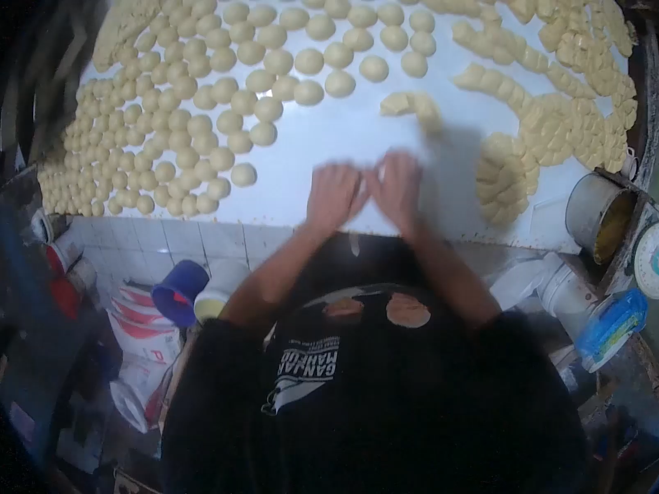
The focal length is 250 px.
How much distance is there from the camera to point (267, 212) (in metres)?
0.507

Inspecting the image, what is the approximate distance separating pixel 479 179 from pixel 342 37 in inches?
15.27

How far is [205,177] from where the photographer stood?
1.512 ft

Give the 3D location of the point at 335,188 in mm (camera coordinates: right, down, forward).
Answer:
(10, -100, 425)

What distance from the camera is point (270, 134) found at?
416mm

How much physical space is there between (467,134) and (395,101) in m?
0.161

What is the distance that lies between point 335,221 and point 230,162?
238 millimetres

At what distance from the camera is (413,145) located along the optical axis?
1.379 ft

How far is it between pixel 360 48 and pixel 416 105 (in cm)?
14.3

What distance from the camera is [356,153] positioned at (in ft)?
1.411

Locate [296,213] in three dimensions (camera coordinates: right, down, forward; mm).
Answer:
(-66, -67, 500)

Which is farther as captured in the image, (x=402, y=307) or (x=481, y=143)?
(x=481, y=143)

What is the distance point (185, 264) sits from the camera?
1547 mm

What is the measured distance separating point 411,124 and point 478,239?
321 mm

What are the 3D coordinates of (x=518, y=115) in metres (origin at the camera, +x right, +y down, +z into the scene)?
(0.375, -0.271, 0.353)

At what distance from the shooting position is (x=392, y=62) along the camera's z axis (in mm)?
342

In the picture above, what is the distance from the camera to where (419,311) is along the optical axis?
30.4cm

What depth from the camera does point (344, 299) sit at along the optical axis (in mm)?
364

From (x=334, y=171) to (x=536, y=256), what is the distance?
3.077 ft
